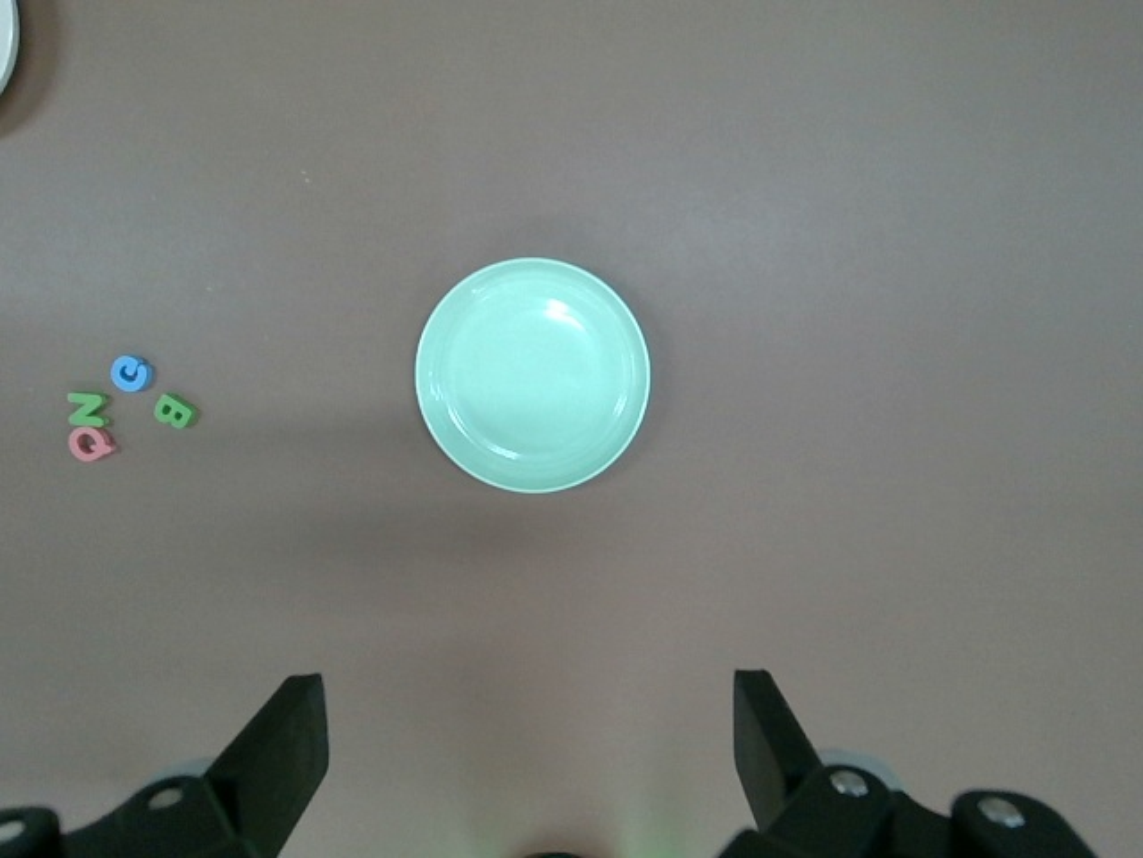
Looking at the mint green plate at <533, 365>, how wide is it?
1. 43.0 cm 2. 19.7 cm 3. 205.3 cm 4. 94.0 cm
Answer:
2
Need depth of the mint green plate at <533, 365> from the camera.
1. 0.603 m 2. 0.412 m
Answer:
1
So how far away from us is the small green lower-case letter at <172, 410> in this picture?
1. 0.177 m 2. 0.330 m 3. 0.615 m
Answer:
3
